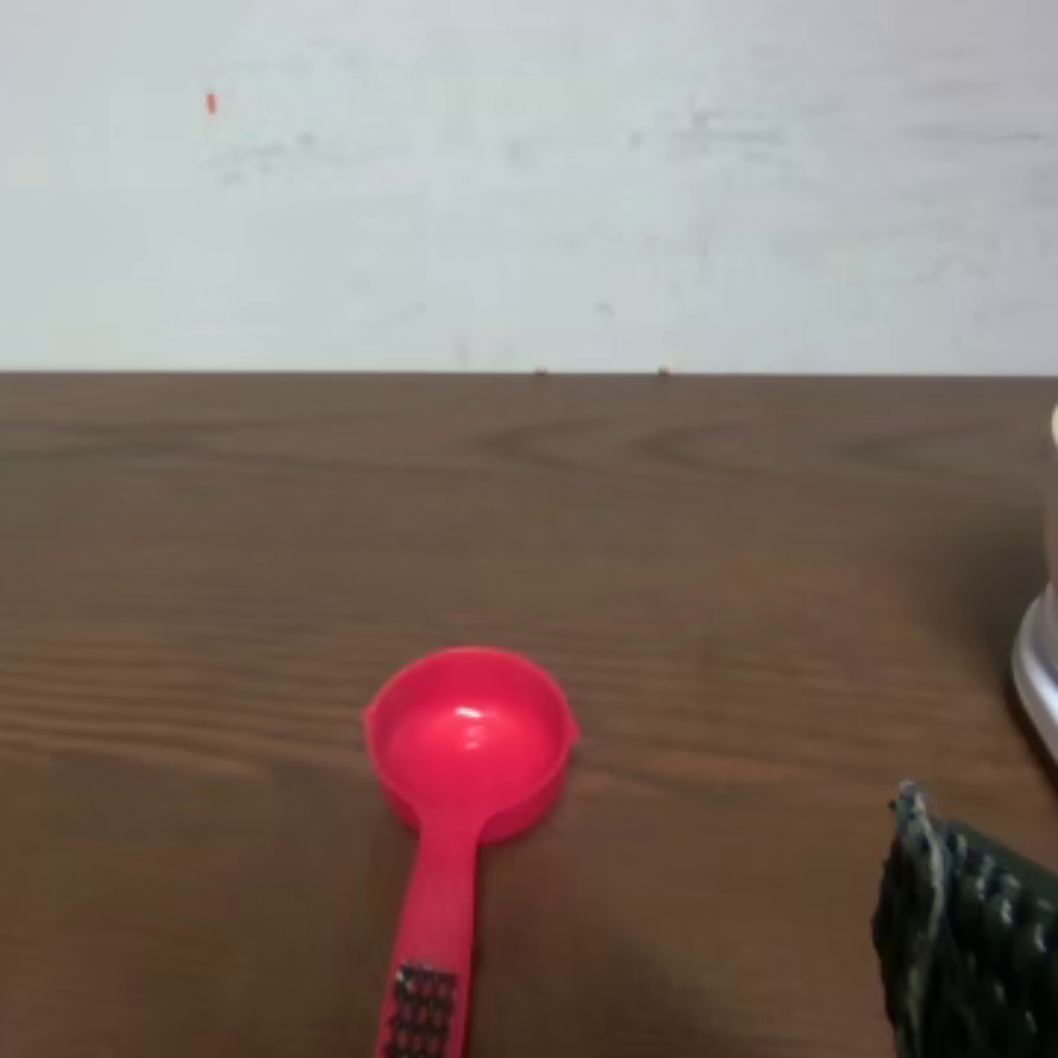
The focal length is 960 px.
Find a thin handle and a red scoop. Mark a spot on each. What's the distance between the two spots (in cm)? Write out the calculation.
Thin handle: pixel (430, 974), depth ≈ 24.4 cm
Red scoop: pixel (468, 718), depth ≈ 32.0 cm
Difference across the image ≈ 5.2 cm
Depth difference = 32.0 − 24.4 = 7.6 cm
Total distance = √(difference across the image² + depth difference²) = √(5.2² + 7.6²) = 9.2 cm
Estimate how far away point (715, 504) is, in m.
0.466
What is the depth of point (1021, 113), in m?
0.508
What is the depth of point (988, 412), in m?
0.539
